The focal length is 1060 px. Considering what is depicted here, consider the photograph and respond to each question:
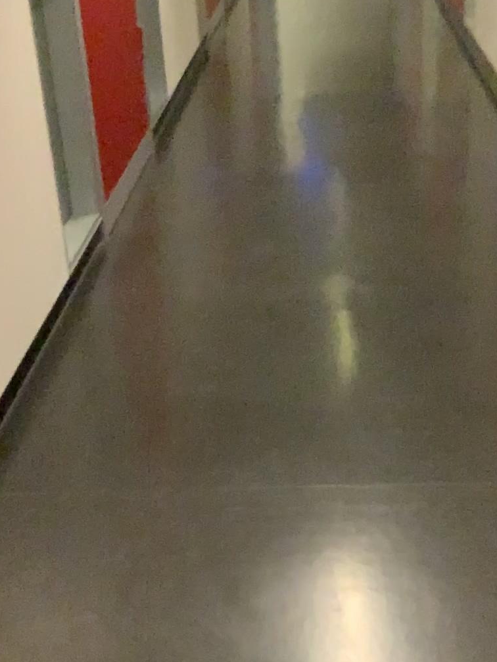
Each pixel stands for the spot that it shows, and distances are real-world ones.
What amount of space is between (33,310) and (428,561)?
121 centimetres

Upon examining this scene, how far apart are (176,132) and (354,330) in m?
2.03

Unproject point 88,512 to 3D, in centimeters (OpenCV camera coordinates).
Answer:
(-31, 35, 205)

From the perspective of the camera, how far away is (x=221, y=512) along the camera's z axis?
2.02m

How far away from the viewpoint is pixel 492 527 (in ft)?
6.28

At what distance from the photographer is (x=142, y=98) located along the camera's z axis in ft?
13.5

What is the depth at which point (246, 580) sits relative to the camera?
183 centimetres

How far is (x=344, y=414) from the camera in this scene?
2.32m

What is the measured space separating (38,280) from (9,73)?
497 millimetres

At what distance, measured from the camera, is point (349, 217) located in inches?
137

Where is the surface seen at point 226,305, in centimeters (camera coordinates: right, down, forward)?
(-6, -7, 288)

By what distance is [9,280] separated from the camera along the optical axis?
239 cm

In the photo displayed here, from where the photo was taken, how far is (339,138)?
4359 millimetres

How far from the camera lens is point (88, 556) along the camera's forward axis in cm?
192

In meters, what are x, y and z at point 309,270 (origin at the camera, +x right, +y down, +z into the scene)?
(0.18, -0.17, 3.07)
